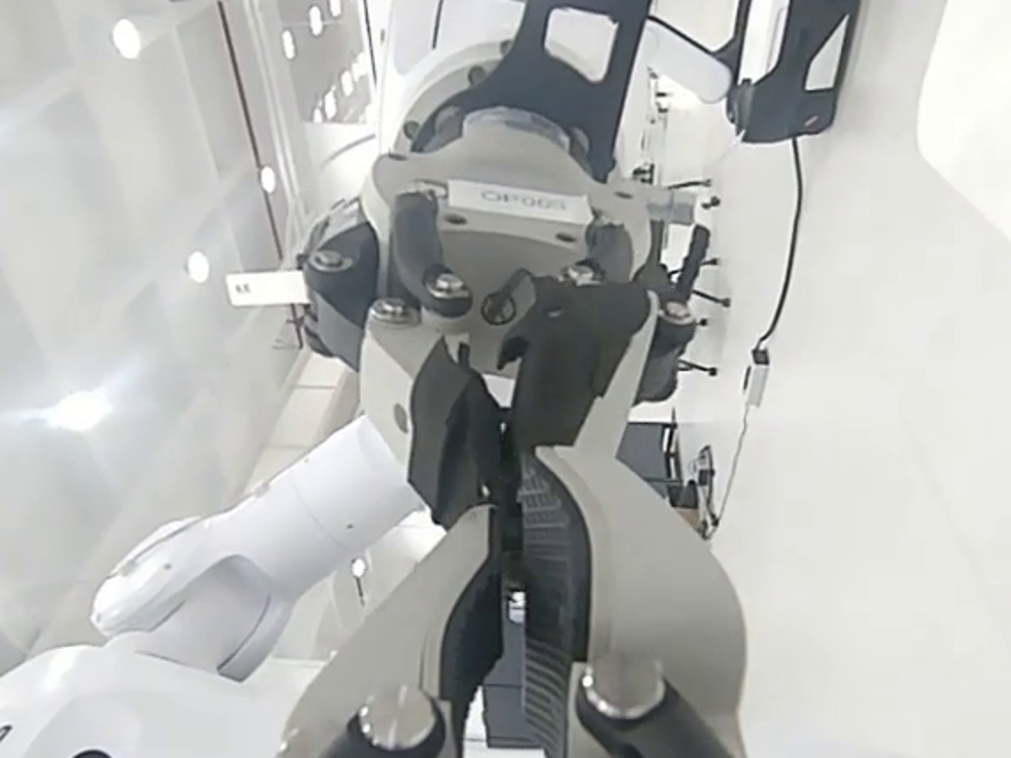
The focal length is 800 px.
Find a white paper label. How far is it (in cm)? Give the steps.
Pixel: (481, 197)
Edge pixels: (448, 193), (592, 213)
Size in the image = √((592 - 448)² + (213 - 193)²) = 145 px
Actual size ≈ 3.5 cm
Distance = focal length · actual size / size in the image = 800 · 3.5 / 145 = 19.3 cm
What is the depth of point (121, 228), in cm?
562.1
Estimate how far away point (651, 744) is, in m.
0.08
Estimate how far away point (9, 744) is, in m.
0.41
